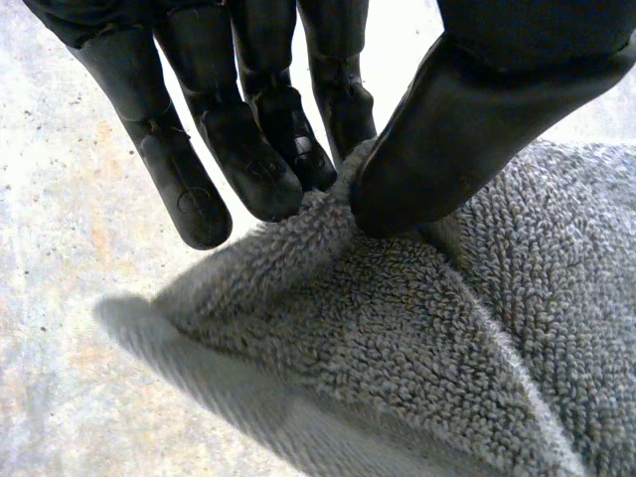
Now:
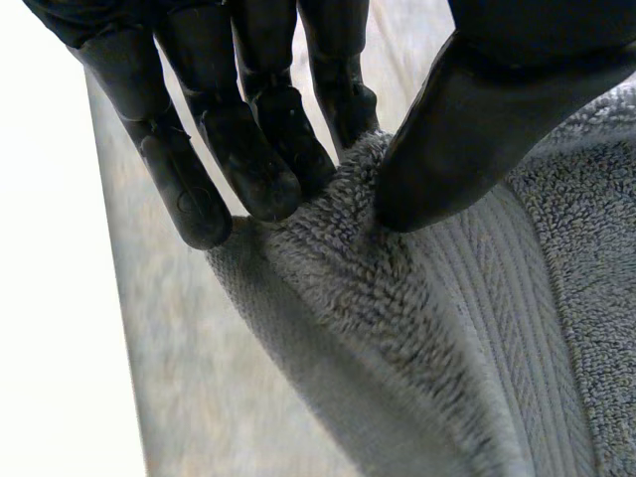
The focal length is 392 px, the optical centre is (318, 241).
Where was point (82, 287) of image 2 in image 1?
out of view
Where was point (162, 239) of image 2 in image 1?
[9, 321]
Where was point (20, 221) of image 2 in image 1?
out of view
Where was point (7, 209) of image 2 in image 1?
out of view
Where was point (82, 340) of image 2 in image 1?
out of view
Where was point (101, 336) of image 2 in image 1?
out of view
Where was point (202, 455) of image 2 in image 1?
out of view
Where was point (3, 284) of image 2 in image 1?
out of view
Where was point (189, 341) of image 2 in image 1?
[32, 440]
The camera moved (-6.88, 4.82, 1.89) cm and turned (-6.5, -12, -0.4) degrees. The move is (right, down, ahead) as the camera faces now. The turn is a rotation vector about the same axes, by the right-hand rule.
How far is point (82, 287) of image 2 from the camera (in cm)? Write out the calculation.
In image 1: out of view, so can't triangulate
Depth by eye ≈ 59.1 cm
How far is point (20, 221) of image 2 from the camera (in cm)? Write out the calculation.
In image 1: out of view, so can't triangulate
Depth by eye ≈ 58.0 cm
